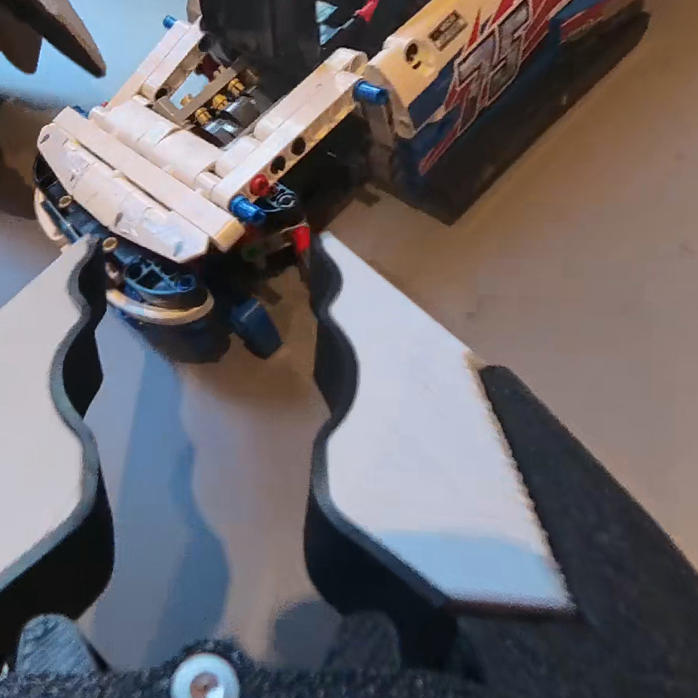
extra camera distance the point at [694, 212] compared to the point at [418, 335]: 3.4 in
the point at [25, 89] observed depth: 11.2 in
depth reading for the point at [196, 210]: 6.3 in
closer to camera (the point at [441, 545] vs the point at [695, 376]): the point at [441, 545]
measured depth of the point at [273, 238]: 7.4 in
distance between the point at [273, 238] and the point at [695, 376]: 4.5 in
